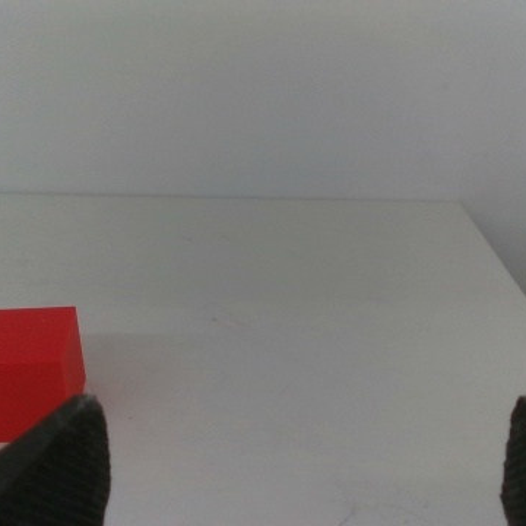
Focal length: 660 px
the red cube along-axis offset from the jaw tips:
19.1 cm
the red cube side relative to gripper (left/right):
left
